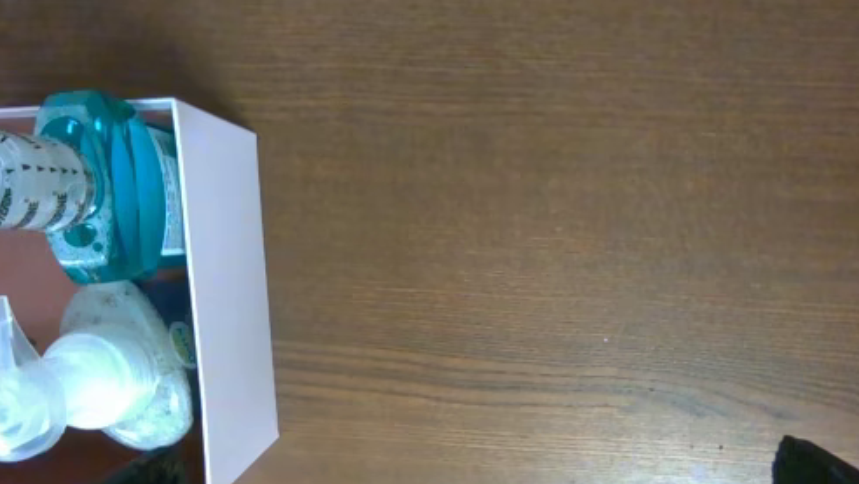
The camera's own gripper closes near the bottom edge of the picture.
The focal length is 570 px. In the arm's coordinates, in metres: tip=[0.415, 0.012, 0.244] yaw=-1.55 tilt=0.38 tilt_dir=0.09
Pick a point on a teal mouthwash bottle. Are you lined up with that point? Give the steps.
Teal mouthwash bottle: pixel (77, 182)
Where the gripper would land: (472, 308)
Error right in the picture ≈ -0.140 m
Error up in the picture ≈ 0.060 m
Picture right, in the arm's axes = (cos(yaw), sin(yaw)) = (cos(-1.55), sin(-1.55)) = (0.021, -1.000)
Picture up, in the arm's axes = (-sin(yaw), cos(yaw)) = (1.000, 0.021)
Move = error right · picture right + error up · picture up = -0.140 · (0.021, -1.000) + 0.060 · (1.000, 0.021) = (0.057, 0.141) m
Goal = tip + move = (0.415, 0.012) + (0.057, 0.141) = (0.472, 0.153) m
Length of the move = √(0.057² + 0.141²) = 0.152 m
Lined up (within 0.02 m)? 0.152 ≥ 0.02, so no
